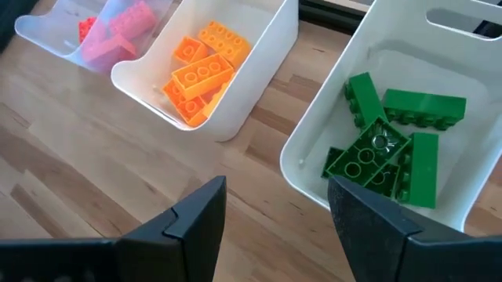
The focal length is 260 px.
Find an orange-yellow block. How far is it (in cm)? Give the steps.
Pixel: (223, 40)
Endpoints: (217, 52), (233, 32)
Size in the image = √((233 − 217)² + (52 − 32)²) = 26 px
True size ≈ 3.3 cm
Distance from the camera = focal length × true size ÷ size in the image = 260 × 3.3 ÷ 26 = 33.0 cm
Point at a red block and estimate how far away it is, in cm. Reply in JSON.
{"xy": [135, 22], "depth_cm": 35.4}
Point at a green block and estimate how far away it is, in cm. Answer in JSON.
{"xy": [426, 110], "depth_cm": 22.9}
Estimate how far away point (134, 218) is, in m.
0.320
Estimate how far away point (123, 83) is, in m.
0.280
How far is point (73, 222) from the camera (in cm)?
34.1
